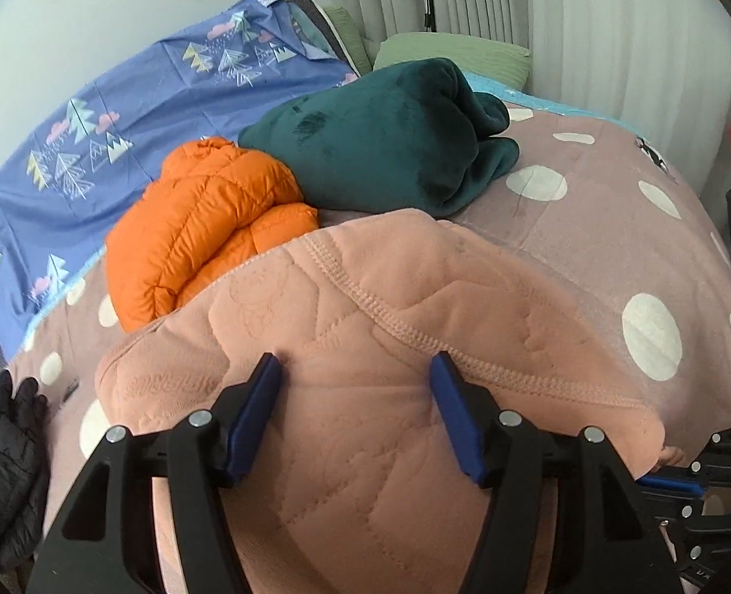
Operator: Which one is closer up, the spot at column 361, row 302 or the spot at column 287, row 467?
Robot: The spot at column 287, row 467.
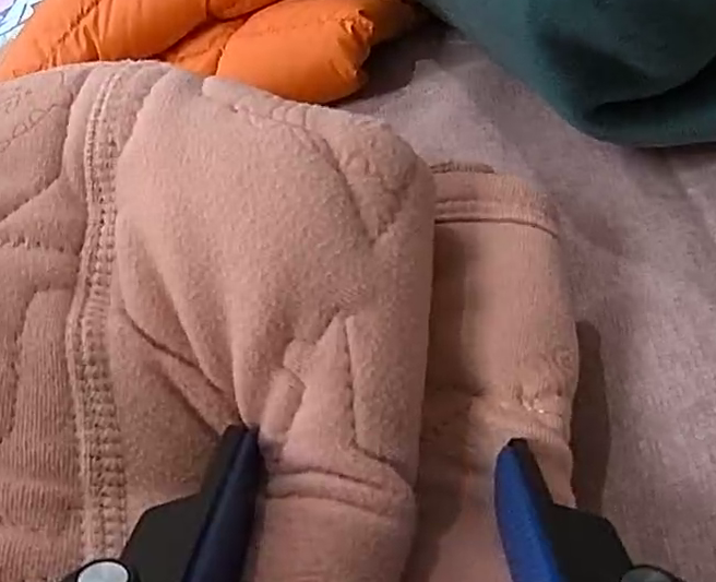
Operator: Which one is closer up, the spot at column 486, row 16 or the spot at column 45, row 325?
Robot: The spot at column 45, row 325.
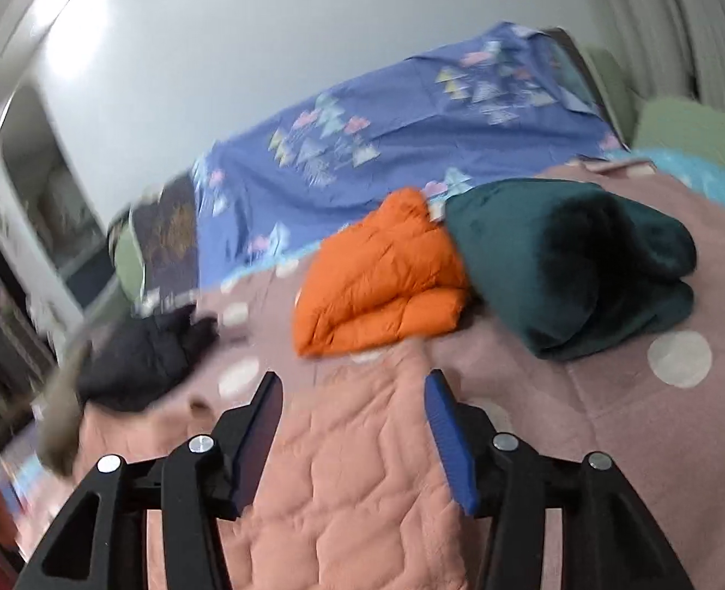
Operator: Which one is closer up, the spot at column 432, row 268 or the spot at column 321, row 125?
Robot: The spot at column 432, row 268.
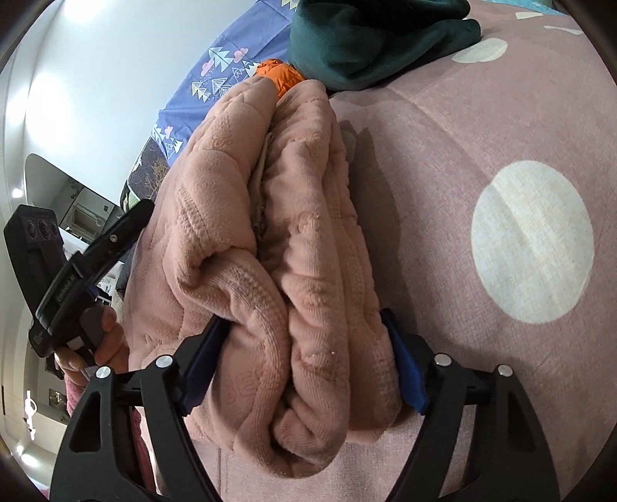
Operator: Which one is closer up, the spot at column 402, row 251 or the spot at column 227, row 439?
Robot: The spot at column 227, row 439.
